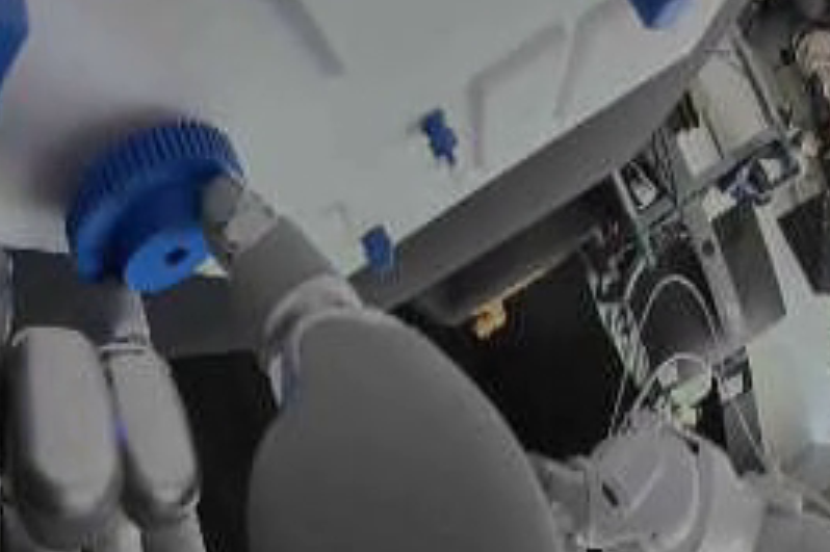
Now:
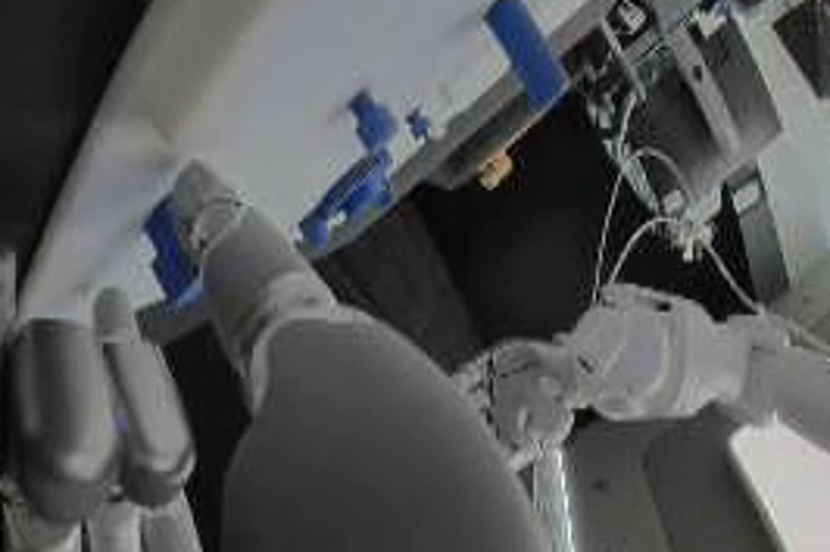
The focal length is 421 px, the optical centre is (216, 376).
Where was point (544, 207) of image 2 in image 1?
[530, 370]
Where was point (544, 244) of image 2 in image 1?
[525, 407]
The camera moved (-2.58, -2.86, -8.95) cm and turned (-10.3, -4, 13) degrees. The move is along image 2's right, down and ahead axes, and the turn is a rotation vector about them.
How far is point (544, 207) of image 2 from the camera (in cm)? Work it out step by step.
Same point in image 1: (530, 370)
Lens distortion: too large to triangulate
Depth ≈ 233.9 cm
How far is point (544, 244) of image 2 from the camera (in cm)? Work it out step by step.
Same point in image 1: (525, 407)
Lens distortion: too large to triangulate
Depth ≈ 241.7 cm
